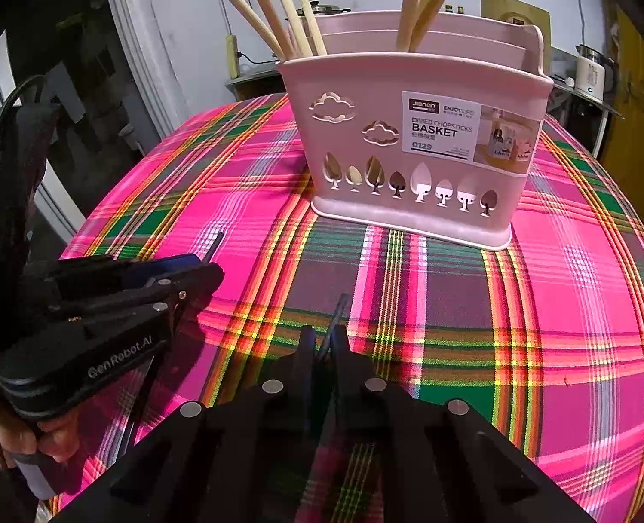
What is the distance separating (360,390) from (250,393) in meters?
0.035

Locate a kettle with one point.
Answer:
(590, 69)

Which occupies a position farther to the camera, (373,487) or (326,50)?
(326,50)

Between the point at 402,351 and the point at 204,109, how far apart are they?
1.236 metres

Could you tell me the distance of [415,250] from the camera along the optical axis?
0.497 ft

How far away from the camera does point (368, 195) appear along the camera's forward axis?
16.3 cm

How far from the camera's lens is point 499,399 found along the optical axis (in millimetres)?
89

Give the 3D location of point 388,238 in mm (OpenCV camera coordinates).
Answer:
(41, -14, 162)

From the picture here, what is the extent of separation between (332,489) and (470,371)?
0.267ft

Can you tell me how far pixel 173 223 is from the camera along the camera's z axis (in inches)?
8.62

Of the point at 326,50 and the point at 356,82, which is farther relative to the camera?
the point at 326,50

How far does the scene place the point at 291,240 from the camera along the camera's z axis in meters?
0.174

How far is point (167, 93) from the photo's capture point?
78.6cm

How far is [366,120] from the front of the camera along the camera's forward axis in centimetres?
12.2

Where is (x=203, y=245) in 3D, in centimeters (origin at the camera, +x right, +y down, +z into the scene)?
(-9.2, -1.3, 19.0)

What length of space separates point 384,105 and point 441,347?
0.120m

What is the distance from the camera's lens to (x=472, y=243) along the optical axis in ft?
0.475

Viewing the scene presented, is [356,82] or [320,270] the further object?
[320,270]
